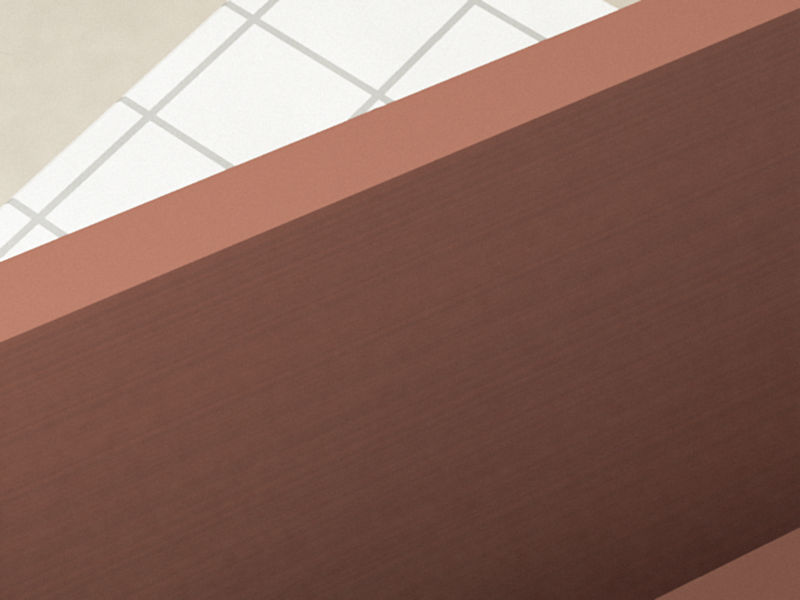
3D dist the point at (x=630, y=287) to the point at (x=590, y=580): 0.122m.
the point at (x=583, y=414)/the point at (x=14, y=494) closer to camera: The point at (x=14, y=494).
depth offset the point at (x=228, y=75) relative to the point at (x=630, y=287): 0.229m.
